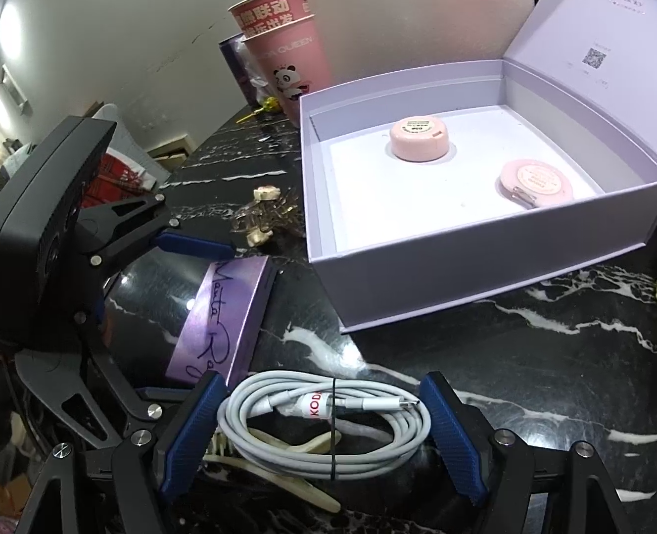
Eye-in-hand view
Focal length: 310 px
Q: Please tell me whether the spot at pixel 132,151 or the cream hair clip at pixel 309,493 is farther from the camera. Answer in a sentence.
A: I'd go with the spot at pixel 132,151.
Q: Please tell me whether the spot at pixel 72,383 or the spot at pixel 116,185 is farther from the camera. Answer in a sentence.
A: I'd go with the spot at pixel 116,185.
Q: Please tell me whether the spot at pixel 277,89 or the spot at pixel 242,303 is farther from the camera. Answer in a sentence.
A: I'd go with the spot at pixel 277,89.
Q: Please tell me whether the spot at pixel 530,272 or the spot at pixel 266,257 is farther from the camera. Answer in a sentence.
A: I'd go with the spot at pixel 266,257.
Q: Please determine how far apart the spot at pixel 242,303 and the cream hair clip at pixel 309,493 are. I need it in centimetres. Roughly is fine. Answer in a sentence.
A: They're about 11 centimeters apart.
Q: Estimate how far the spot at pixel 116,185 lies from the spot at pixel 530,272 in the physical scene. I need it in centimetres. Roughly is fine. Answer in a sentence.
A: The distance is about 101 centimeters.
